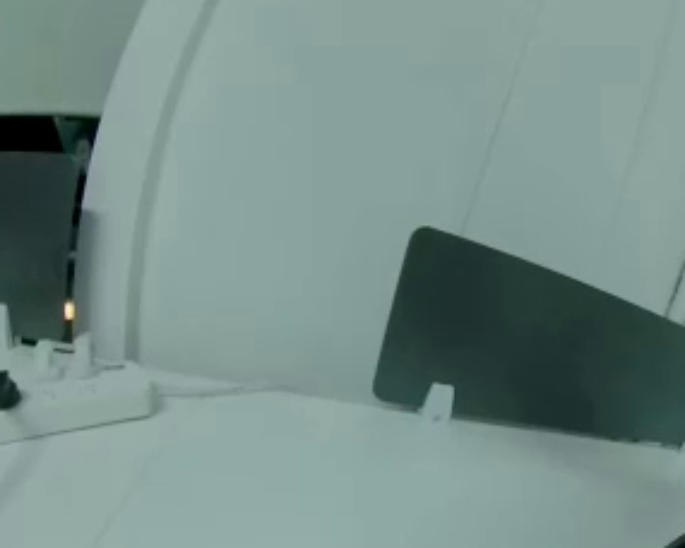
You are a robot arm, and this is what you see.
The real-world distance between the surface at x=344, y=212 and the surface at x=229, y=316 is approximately 0.230 m.
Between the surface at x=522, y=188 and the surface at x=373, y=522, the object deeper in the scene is the surface at x=522, y=188.
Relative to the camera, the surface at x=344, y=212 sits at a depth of 0.573 m.
